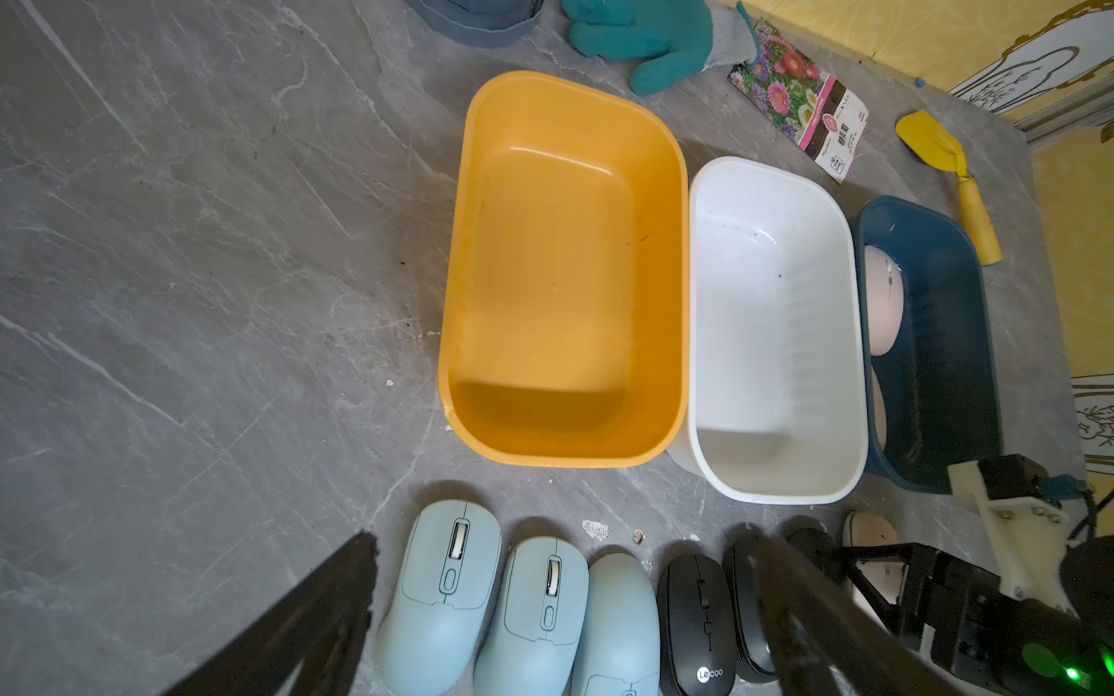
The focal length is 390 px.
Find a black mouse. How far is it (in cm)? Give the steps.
Pixel: (694, 598)
Opposite edges: (660, 626), (734, 624)
Size in the image = sqrt((734 - 660)^2 + (626 - 624)^2) = 74 px
True size: about 5.5 cm
Depth = focal length * true size / size in the image = 390 * 5.5 / 74 = 29.0 cm
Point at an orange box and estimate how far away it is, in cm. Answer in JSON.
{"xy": [563, 370], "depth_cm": 30.4}
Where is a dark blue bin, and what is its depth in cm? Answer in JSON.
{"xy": [934, 373], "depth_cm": 39.0}
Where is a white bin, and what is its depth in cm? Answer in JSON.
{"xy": [771, 436], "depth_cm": 35.2}
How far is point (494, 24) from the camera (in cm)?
32.5
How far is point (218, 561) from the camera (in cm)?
22.6
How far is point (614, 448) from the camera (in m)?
0.263
